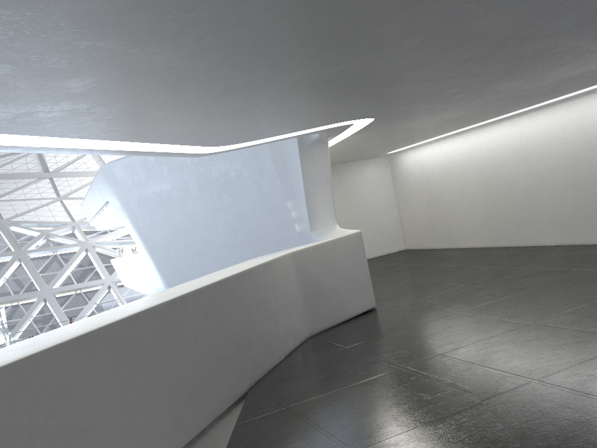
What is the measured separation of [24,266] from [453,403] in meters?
46.1

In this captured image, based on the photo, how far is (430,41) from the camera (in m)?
6.05

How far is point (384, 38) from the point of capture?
5461mm

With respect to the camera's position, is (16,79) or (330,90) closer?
(16,79)

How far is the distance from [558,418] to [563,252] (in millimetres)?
10171

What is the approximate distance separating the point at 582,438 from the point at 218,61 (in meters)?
4.55

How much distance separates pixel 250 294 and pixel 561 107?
34.7 ft

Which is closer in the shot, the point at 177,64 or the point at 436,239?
the point at 177,64

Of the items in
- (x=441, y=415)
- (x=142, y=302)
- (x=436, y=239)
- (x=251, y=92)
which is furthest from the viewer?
(x=436, y=239)

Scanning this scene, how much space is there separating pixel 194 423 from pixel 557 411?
404cm

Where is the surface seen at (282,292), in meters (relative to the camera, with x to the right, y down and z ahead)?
(-0.29, 1.21, 9.86)

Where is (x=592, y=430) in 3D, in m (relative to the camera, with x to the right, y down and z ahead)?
(2.59, 1.82, 4.94)

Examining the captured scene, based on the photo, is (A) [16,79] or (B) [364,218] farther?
(B) [364,218]

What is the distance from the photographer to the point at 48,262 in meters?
46.7

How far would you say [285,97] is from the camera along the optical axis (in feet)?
23.0

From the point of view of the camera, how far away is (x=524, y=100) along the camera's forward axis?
13024mm

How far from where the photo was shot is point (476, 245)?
736 inches

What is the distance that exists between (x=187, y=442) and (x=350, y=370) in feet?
8.50

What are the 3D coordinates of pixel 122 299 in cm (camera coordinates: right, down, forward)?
(-1456, 629, 4613)

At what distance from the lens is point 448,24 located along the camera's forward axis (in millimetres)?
5555

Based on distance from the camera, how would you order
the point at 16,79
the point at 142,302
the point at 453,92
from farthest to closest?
the point at 453,92
the point at 142,302
the point at 16,79

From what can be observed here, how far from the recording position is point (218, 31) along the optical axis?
418 cm

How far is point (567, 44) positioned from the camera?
25.0ft
